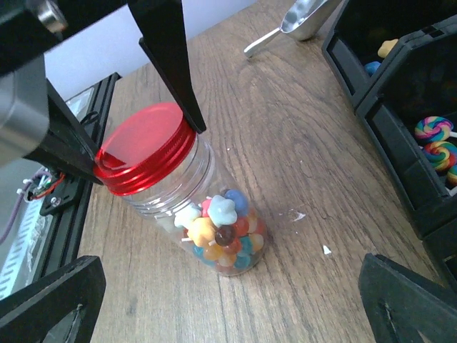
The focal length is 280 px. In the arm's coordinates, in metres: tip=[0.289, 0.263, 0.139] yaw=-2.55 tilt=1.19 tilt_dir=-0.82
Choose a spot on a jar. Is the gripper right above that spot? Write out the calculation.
Jar: pixel (154, 163)
Spot straight below the gripper: (304, 342)
Gap right in the picture ~ -0.039 m
Gap up in the picture ~ 0.057 m
Picture right, in the arm's axes = (cos(yaw), sin(yaw)) = (cos(-2.55), sin(-2.55)) = (-0.830, -0.558)
Picture up, in the arm's axes = (-sin(yaw), cos(yaw)) = (0.558, -0.830)
Move = gap right * picture right + gap up * picture up = -0.039 * (-0.830, -0.558) + 0.057 * (0.558, -0.830) = (0.064, -0.026) m
Target = tip + move = (0.289, 0.263) + (0.064, -0.026) = (0.353, 0.237) m
Distance to move = sqrt(0.064**2 + (-0.026)**2) = 0.069 m
Lined up (within 0.02 m)? 0.069 >= 0.02, so no
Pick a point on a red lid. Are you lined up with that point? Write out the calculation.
Red lid: pixel (150, 144)
Spot straight below the gripper: (304, 342)
Gap right in the picture ~ -0.043 m
Gap up in the picture ~ 0.071 m
Picture right, in the arm's axes = (cos(yaw), sin(yaw)) = (cos(-2.55), sin(-2.55)) = (-0.830, -0.558)
Picture up, in the arm's axes = (-sin(yaw), cos(yaw)) = (0.558, -0.830)
Move = gap right * picture right + gap up * picture up = -0.043 * (-0.830, -0.558) + 0.071 * (0.558, -0.830) = (0.075, -0.035) m
Target = tip + move = (0.289, 0.263) + (0.075, -0.035) = (0.364, 0.228) m
Distance to move = sqrt(0.075**2 + (-0.035)**2) = 0.083 m
Lined up (within 0.02 m)? 0.083 >= 0.02, so no
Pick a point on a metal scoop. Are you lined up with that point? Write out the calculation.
Metal scoop: pixel (308, 14)
Spot straight below the gripper: (304, 342)
Gap right in the picture ~ 0.080 m
Gap up in the picture ~ 0.380 m
Picture right, in the arm's axes = (cos(yaw), sin(yaw)) = (cos(-2.55), sin(-2.55)) = (-0.830, -0.558)
Picture up, in the arm's axes = (-sin(yaw), cos(yaw)) = (0.558, -0.830)
Move = gap right * picture right + gap up * picture up = 0.080 * (-0.830, -0.558) + 0.380 * (0.558, -0.830) = (0.146, -0.360) m
Target = tip + move = (0.289, 0.263) + (0.146, -0.360) = (0.435, -0.097) m
Distance to move = sqrt(0.146**2 + (-0.360)**2) = 0.388 m
Lined up (within 0.02 m)? 0.388 >= 0.02, so no
